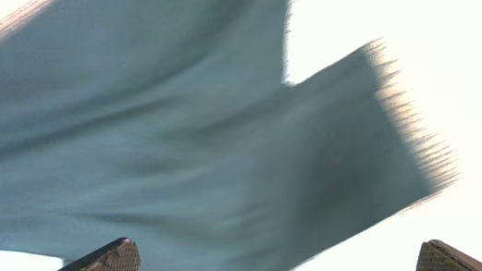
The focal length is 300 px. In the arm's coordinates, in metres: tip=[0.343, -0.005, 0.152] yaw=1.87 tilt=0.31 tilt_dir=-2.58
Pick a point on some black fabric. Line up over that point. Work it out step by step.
Black fabric: at (157, 146)
Going straight down, the gripper lands at: (294, 162)
Error right in the picture ≈ -0.121 m
Error up in the picture ≈ 0.010 m
Picture right, in the arm's axes = (cos(yaw), sin(yaw)) = (cos(1.87), sin(1.87)) = (-0.295, 0.956)
Picture up, in the arm's axes = (-sin(yaw), cos(yaw)) = (-0.956, -0.295)
Move = error right × picture right + error up × picture up = -0.121 × (-0.295, 0.956) + 0.010 × (-0.956, -0.295) = (0.026, -0.119) m
Target = tip + move = (0.343, -0.005) + (0.026, -0.119) = (0.369, -0.124) m
Length of the move = √(0.026² + (-0.119)²) = 0.122 m
Lined up already (within 0.02 m)? 0.122 ≥ 0.02, so no
